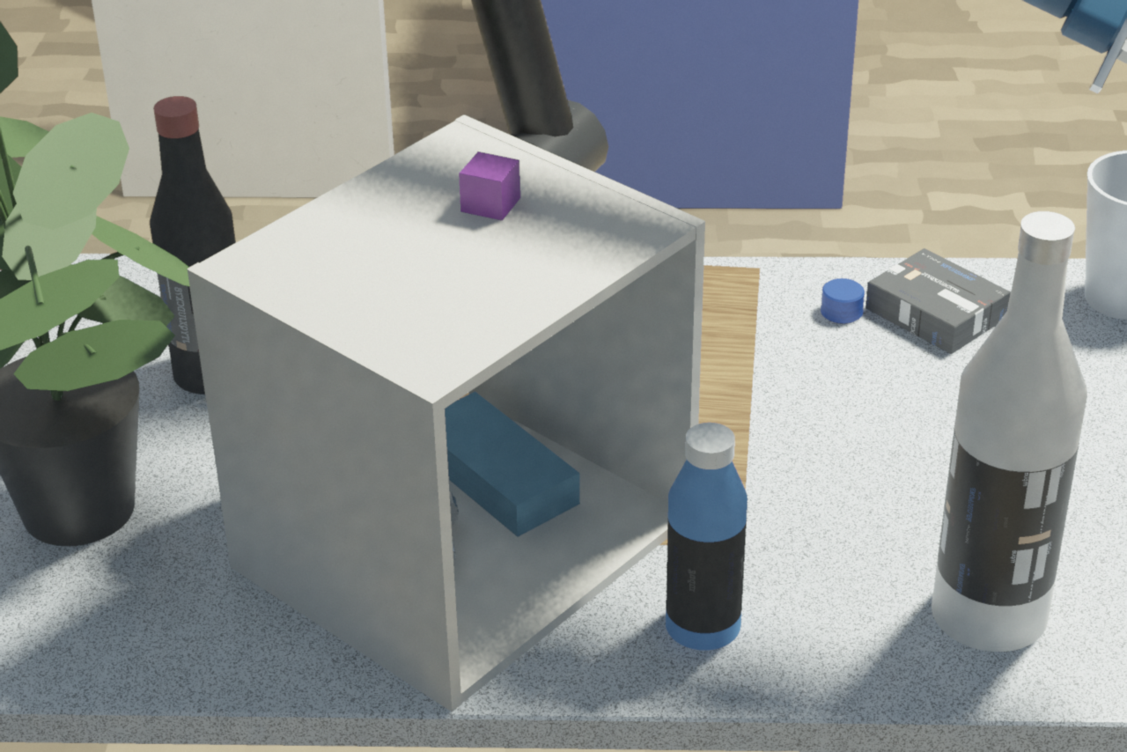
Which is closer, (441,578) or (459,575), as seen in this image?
(441,578)

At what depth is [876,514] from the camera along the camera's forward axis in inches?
57.02

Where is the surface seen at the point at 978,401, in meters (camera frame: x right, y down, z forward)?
(0.248, 0.016, 1.240)

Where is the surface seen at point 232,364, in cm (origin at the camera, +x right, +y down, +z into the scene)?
(-20.4, -0.7, 128.3)

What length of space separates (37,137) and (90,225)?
4.68 inches

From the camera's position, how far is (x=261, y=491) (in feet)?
4.37

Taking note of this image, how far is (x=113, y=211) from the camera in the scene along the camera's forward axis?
323.5 cm

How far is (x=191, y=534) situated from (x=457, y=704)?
0.835 ft

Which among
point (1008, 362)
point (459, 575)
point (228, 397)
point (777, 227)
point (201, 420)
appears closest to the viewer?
point (1008, 362)

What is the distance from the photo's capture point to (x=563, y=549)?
1.41m

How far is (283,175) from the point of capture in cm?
323.2

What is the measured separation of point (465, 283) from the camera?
4.102ft

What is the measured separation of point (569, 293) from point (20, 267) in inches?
13.09

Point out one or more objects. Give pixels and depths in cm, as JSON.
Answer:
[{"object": "block", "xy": [506, 467], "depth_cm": 143.6}, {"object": "cube", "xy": [489, 186], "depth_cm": 129.4}]

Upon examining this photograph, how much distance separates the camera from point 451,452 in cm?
145.0

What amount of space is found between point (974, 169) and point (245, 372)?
222.2 centimetres

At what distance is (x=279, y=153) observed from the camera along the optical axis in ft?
10.53
